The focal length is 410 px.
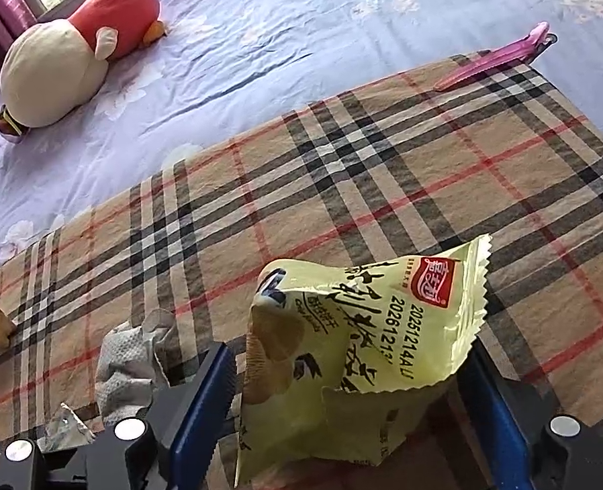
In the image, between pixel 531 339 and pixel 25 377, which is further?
pixel 25 377

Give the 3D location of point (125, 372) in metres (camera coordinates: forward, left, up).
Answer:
(0.134, 0.064, -0.045)

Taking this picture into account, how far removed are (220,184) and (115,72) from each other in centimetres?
93.2

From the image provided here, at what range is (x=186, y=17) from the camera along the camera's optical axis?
0.963 metres

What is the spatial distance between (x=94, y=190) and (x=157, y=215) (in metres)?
0.548

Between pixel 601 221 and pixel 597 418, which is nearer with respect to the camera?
pixel 597 418

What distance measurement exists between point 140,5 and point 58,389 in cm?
101.3

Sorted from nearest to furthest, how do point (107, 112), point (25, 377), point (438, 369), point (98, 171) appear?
point (438, 369)
point (25, 377)
point (98, 171)
point (107, 112)

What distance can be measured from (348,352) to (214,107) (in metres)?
0.653

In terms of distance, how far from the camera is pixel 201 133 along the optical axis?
642mm

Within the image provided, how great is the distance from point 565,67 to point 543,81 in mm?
455

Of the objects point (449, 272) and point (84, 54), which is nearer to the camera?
point (449, 272)

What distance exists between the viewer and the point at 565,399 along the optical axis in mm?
102

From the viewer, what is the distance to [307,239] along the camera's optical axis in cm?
17.1

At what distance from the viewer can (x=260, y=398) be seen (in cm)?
11.0

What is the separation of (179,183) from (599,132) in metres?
0.219

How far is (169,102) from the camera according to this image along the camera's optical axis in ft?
2.452

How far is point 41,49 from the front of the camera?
2.502 feet

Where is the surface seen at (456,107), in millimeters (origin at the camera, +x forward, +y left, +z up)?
(185, -75, 68)

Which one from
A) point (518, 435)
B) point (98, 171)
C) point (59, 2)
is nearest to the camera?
point (518, 435)

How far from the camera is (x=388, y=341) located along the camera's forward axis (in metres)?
0.095

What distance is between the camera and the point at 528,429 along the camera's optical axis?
0.219 ft

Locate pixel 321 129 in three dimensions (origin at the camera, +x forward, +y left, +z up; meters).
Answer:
(0.208, -0.010, 0.060)
